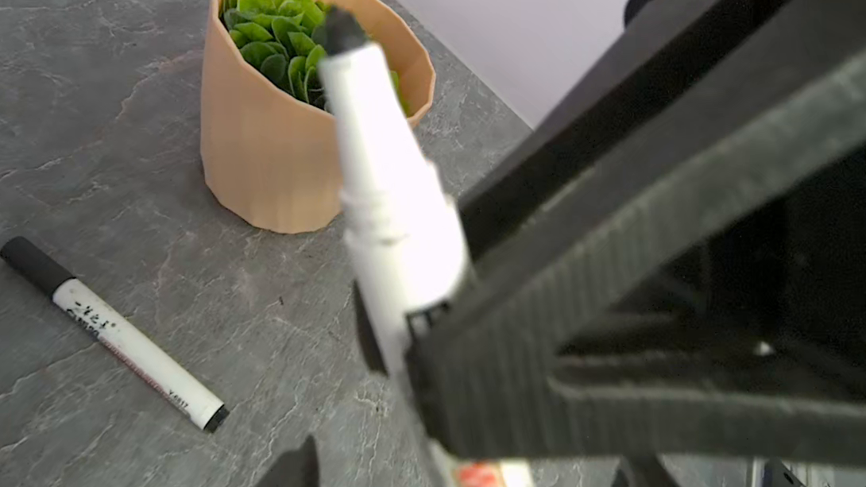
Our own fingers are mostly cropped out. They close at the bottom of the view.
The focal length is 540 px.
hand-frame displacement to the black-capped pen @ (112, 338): Left: 17 centimeters, down: 10 centimeters and forward: 14 centimeters
